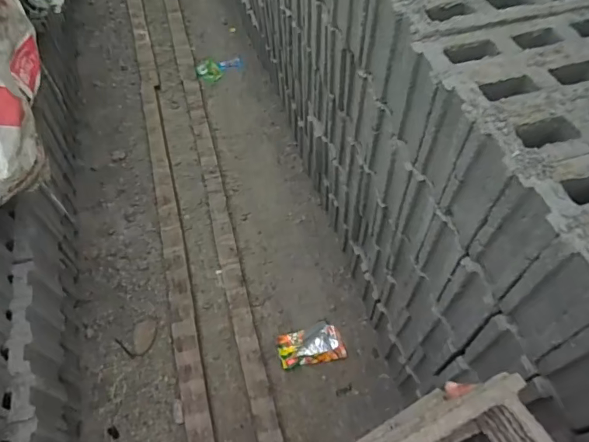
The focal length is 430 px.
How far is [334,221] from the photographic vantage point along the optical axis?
1.652 m

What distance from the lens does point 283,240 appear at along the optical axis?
1683 millimetres

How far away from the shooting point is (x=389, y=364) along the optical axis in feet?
4.552

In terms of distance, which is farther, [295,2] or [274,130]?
[274,130]

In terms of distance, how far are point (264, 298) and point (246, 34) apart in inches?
61.42

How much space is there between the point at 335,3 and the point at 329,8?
4.9 cm

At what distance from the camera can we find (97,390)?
54.28 inches

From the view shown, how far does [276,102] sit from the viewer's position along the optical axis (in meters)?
2.044

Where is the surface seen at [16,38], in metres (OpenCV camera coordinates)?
(-0.735, -0.482, 1.186)

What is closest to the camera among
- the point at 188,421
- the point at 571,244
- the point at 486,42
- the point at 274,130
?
the point at 571,244

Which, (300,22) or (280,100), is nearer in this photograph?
(300,22)

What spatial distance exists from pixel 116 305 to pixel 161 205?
418 millimetres

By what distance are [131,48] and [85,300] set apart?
1483 mm

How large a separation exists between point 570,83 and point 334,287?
3.484ft

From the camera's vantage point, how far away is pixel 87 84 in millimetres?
2220

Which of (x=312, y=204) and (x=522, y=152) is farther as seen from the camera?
(x=312, y=204)

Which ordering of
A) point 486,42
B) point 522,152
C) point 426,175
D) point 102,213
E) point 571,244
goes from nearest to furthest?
point 571,244, point 522,152, point 486,42, point 426,175, point 102,213

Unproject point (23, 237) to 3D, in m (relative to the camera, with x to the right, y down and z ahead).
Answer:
(-0.700, 0.044, 1.144)

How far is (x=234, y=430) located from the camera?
1308mm

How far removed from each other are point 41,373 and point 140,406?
0.401 m

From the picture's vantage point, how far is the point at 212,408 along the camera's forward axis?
1350 millimetres

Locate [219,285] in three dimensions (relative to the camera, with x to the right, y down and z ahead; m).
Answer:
(-0.269, 0.231, 1.560)

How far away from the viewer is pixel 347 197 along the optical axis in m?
1.315
